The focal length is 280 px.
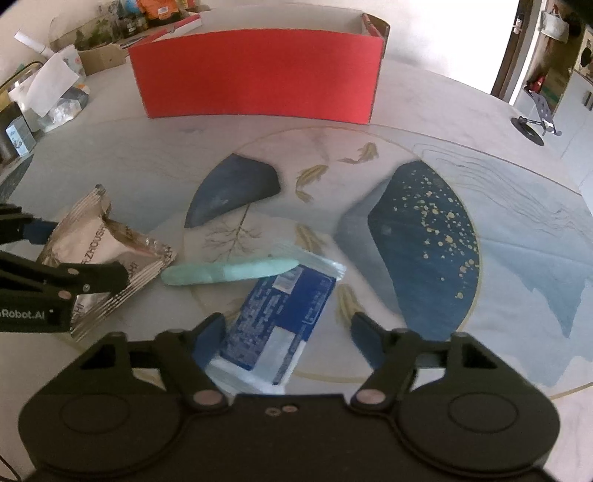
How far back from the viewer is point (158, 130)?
28.2cm

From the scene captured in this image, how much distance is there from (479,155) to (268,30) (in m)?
0.277

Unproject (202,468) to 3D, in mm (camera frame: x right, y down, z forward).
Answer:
(-15, 37, 35)

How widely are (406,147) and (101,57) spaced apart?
779 millimetres

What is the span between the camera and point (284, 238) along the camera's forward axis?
0.198 metres

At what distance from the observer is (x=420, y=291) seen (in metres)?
0.176

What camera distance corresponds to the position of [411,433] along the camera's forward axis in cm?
4.2

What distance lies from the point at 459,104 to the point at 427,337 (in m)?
0.403

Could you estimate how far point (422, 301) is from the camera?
171mm

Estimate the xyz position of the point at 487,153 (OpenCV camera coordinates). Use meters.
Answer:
(0.254, -0.130, 0.273)

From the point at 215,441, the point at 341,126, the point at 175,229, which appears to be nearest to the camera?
the point at 215,441

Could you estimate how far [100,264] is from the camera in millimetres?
138

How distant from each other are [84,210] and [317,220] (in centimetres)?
18.7

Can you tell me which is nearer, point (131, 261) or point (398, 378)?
point (398, 378)

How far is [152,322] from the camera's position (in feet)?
0.530

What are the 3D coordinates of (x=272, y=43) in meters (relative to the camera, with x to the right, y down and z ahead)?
(-0.017, -0.200, 0.206)

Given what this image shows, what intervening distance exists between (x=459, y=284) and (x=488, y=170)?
17.8 cm

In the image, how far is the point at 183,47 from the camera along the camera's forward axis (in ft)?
0.692

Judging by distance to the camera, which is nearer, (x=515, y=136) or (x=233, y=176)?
(x=233, y=176)

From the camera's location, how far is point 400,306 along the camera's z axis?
0.558ft

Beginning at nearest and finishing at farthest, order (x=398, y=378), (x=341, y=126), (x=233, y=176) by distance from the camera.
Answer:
(x=398, y=378), (x=233, y=176), (x=341, y=126)

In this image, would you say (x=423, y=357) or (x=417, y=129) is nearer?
(x=423, y=357)

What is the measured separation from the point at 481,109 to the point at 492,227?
0.991ft
